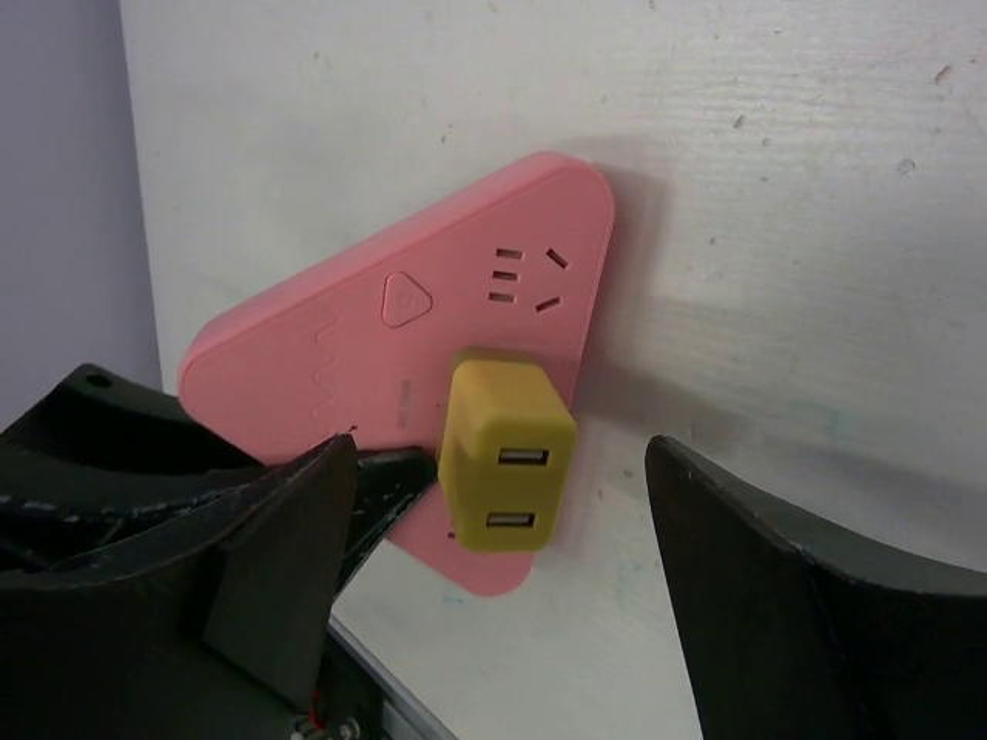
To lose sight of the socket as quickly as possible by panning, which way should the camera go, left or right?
Right

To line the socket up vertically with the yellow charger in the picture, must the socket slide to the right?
Yes

